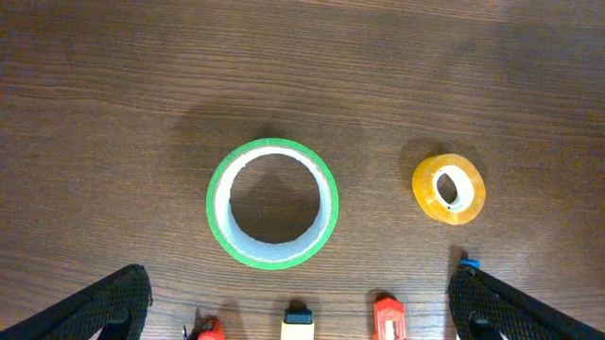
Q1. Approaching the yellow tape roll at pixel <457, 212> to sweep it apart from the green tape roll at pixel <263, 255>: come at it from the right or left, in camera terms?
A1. left

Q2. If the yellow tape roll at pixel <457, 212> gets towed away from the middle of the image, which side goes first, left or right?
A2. right

